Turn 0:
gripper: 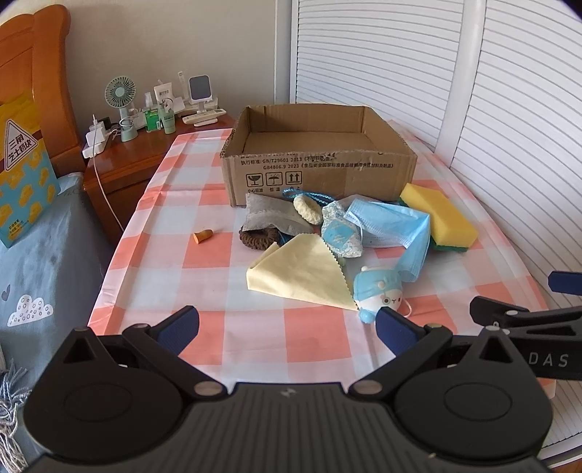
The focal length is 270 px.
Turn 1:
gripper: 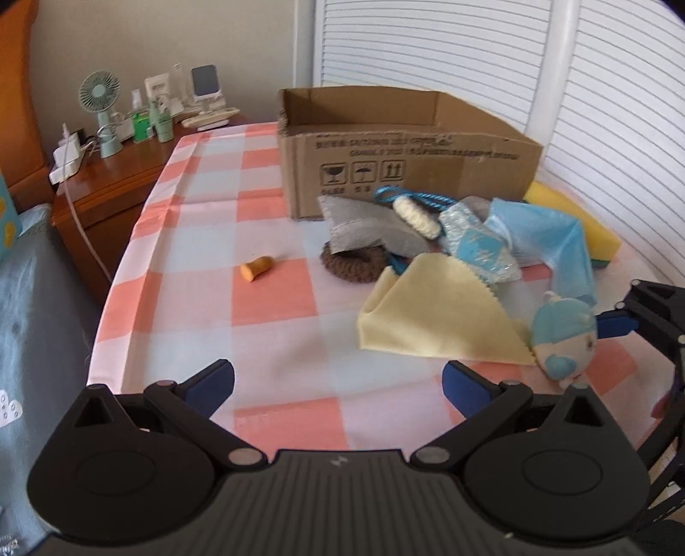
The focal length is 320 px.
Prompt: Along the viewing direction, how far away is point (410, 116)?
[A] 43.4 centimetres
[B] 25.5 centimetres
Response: [A]

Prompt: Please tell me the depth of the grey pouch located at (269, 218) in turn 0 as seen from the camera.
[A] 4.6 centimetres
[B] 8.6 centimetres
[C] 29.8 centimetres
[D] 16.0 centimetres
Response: [C]

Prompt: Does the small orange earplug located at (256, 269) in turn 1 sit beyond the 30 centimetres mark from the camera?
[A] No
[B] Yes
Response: [A]

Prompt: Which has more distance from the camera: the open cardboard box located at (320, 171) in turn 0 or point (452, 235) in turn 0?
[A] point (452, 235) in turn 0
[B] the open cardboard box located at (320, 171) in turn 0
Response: [B]

